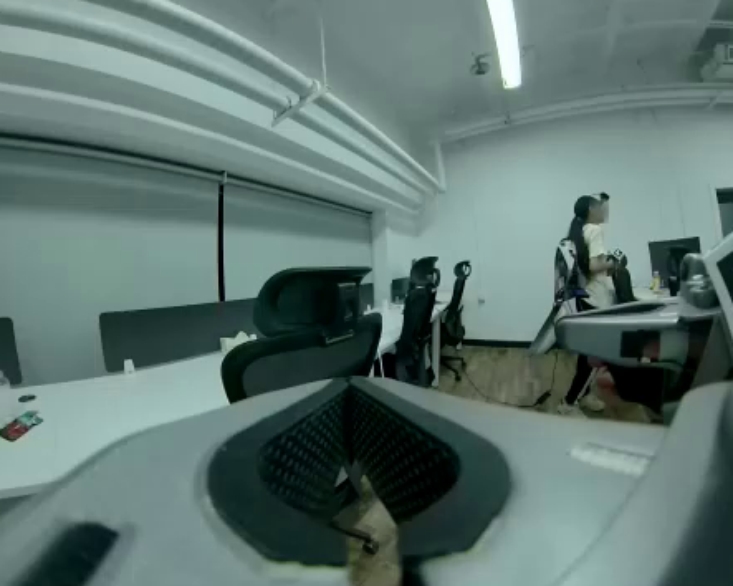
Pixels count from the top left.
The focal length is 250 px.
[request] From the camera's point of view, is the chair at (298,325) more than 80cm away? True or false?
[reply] False.
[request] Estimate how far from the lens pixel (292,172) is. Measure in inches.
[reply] 60.2
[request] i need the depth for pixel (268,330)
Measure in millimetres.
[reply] 524
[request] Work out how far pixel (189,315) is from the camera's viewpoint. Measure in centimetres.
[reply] 90.2
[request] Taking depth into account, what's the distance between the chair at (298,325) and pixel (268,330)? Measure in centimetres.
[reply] 6.8
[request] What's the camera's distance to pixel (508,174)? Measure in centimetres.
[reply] 261.3
